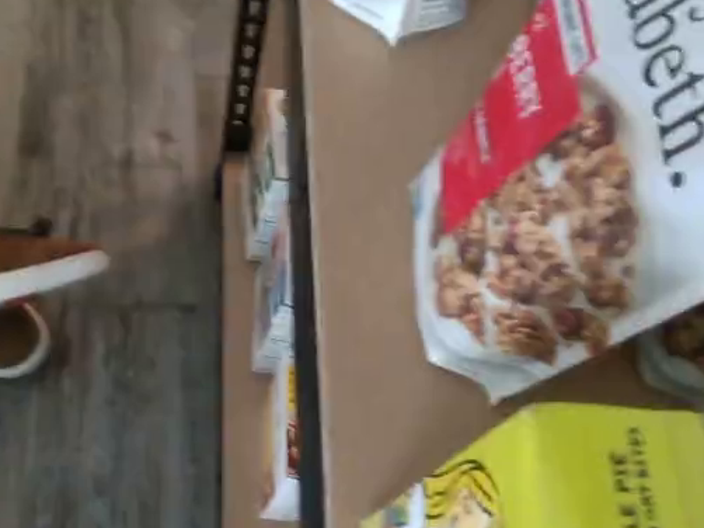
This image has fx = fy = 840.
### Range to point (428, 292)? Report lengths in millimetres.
Point (428, 292) sits about 363 millimetres away.

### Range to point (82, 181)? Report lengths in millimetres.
Point (82, 181) sits about 1219 millimetres away.

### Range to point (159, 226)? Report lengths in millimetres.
Point (159, 226) sits about 1208 millimetres away.

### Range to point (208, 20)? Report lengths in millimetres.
Point (208, 20) sits about 1414 millimetres away.

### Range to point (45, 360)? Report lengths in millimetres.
Point (45, 360) sits about 1082 millimetres away.

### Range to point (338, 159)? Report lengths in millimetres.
Point (338, 159) sits about 414 millimetres away.

